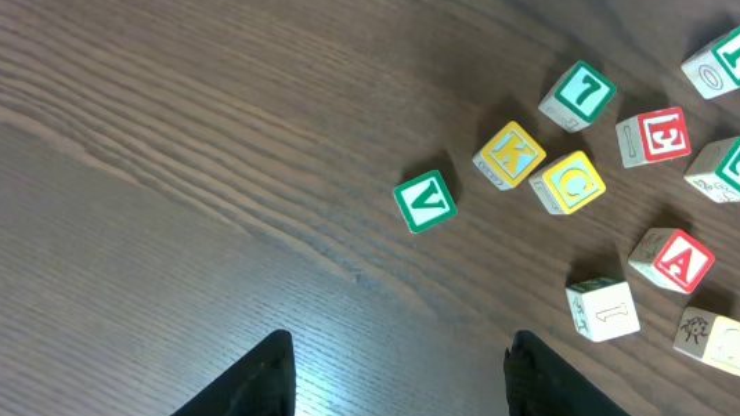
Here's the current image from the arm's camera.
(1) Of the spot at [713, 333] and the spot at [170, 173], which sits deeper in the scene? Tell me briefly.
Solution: the spot at [170, 173]
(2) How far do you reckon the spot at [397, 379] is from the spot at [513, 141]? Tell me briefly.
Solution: Around 17.0 centimetres, point to point.
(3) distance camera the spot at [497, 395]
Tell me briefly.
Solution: I'd say 29.2 centimetres.
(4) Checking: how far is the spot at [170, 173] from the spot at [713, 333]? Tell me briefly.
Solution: About 35.7 centimetres apart.
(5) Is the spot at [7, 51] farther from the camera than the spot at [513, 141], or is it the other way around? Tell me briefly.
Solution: Looks like the spot at [7, 51].
